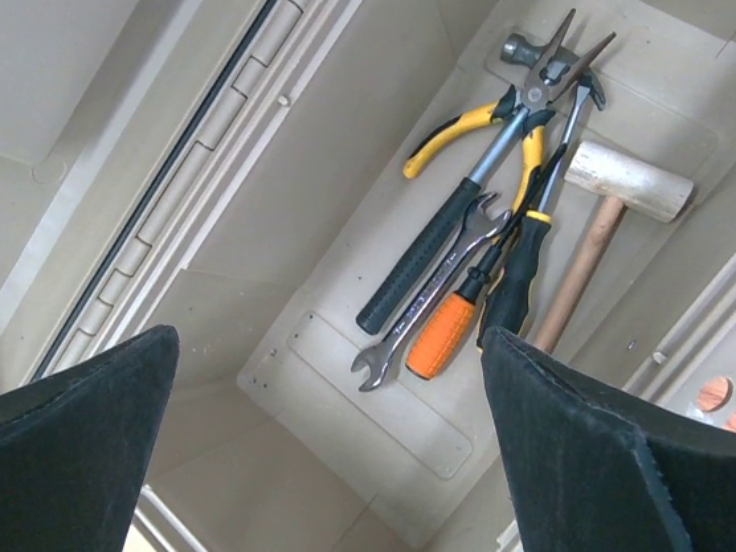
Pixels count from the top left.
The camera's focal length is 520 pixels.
Is the spot at pixel <605, 246> or the spot at pixel <281, 539> the nearer one?
=> The spot at pixel <281, 539>.
how far apart the spot at pixel <605, 246> and the spot at pixel <499, 8>
=> About 7.4in.
For this image, determine the depth of the spot at pixel <281, 289>.
=> About 15.2in.
Estimate how far from the lens the spot at pixel <227, 497> is.
=> About 11.8in.
Next, the distance between the spot at pixel <281, 289> and the spot at pixel <227, 497>.
=> About 5.9in.
Give the range difference of the spot at pixel <499, 8> relative to the spot at pixel <213, 539>.
=> About 4.2in.
Estimate the camera's range to the spot at pixel <460, 469>.
=> About 14.9in.
The spot at pixel <281, 539> is how far from the spot at pixel <460, 469>?
=> About 5.6in.
